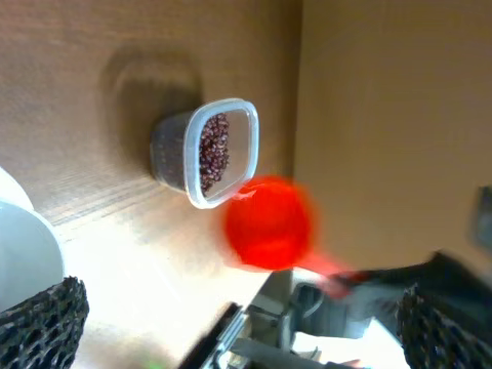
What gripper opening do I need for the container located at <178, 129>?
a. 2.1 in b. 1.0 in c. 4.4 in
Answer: c
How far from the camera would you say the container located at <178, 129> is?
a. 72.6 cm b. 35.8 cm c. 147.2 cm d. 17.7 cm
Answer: b
